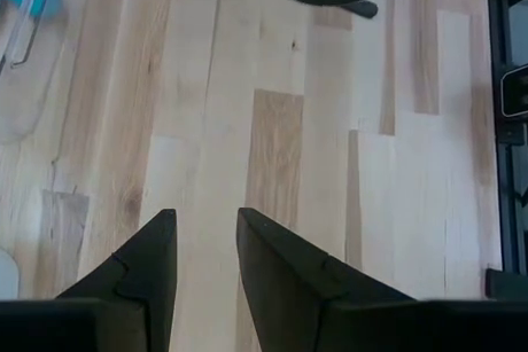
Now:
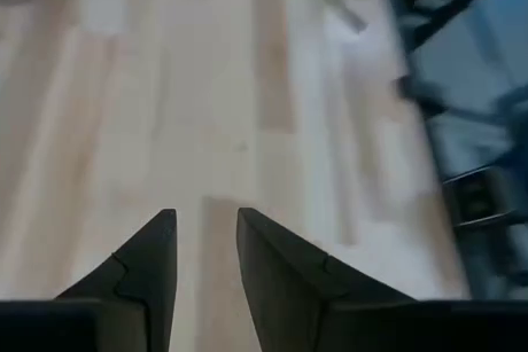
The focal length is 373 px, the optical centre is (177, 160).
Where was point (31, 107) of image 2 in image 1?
[108, 15]
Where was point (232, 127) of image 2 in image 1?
[286, 27]
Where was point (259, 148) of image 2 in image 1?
[311, 46]
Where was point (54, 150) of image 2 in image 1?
[130, 53]
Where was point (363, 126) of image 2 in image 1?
[422, 21]
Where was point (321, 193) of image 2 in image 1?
[367, 88]
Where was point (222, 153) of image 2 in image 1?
[275, 51]
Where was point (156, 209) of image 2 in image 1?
[215, 102]
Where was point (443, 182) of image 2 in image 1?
[500, 77]
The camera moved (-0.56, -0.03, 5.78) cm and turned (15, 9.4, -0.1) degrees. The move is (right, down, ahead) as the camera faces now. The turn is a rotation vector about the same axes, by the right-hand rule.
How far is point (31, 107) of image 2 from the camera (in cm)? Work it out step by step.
Match in image 1: (108, 15)
Lens distortion: small
Without the rotation = (108, 15) rotated by (-15, -9.4, 0.1) degrees = (49, 115)
Shift in x = 49 - 31 = 18 px
Pixels from centre = 49 - 177 = -128 px
Depth = (focal length × move right - pixels from centre × move ahead) / shift = (373 × (-0.56) - (-128) × 5.78) / 18 = (-208.88 - (-739.84)) / 18 = 530.96 / 18 = 29.5 cm
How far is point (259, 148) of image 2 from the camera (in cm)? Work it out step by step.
Match in image 1: (311, 46)
Lens distortion: small
Without the rotation = (311, 46) rotated by (-15, -9.4, 0.1) degrees = (241, 150)
Shift in x = 241 - 259 = -18 px
Pixels from centre = 241 - 177 = 64 px
Depth = (focal length × move right - pixels from centre × move ahead) / shift = (373 × (-0.56) - 64 × 5.78) / (-18) = (-208.88 - 369.92) / (-18) = -578.8 / (-18) = 32.2 cm
